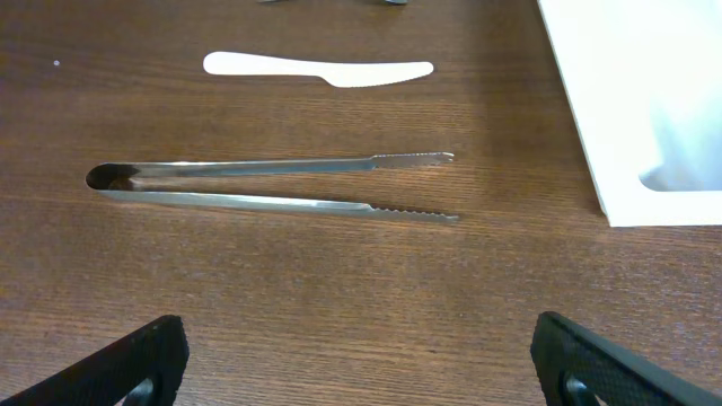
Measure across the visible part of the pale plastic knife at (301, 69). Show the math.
Physical span: about 17.0 cm
Edge pixels: (203, 65), (419, 76)
Span in pixels = sqrt((419 - 203)^2 + (76 - 65)^2) = 216 px
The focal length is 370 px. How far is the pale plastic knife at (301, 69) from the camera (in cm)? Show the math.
Distance = focal length * physical span / span in pixels = 370 * 17.0 / 216 = 29.1 cm
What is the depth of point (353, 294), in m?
0.195
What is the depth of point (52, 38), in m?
0.324
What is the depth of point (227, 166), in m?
0.241
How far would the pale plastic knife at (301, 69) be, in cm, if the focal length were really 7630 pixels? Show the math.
Distance = focal length * physical span / span in pixels = 7630 * 17.0 / 216 = 600.5 cm
